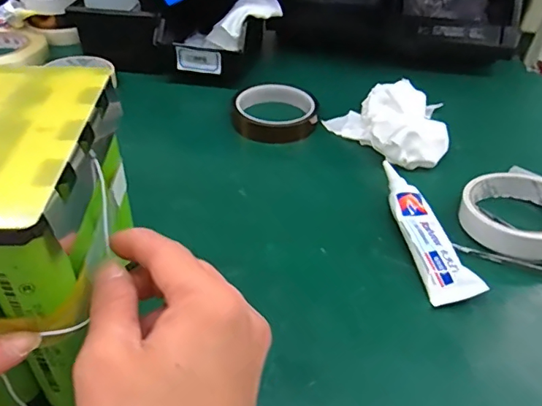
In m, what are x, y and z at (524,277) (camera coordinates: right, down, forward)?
(0.183, 0.054, 0.354)

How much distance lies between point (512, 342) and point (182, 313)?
23.4 cm

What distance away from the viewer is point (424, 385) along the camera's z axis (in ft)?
0.96

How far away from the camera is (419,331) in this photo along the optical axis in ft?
1.05

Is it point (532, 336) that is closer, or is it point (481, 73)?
point (532, 336)

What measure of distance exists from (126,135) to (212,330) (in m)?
0.41

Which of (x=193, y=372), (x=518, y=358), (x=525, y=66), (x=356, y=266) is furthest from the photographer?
(x=525, y=66)

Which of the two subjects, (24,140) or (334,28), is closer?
(24,140)

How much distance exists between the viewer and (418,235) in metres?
0.37

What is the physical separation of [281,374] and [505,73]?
517 millimetres

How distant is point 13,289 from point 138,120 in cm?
38.7

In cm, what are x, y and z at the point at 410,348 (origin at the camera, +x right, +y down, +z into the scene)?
(8.9, 9.3, 31.2)

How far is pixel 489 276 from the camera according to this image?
35.4cm

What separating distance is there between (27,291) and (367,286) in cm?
22.5

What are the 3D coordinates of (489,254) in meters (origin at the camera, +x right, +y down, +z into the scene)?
(0.166, 0.039, 0.370)

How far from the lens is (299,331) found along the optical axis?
0.32m

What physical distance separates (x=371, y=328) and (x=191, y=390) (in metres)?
0.17

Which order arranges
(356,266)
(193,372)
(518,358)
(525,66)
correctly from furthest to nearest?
(525,66)
(356,266)
(518,358)
(193,372)

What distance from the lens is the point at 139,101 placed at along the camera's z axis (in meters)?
0.58

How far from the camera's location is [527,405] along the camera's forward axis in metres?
0.28

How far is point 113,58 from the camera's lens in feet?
1.95

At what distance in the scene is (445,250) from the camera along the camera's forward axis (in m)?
0.35

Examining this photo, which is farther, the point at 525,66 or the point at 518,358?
the point at 525,66
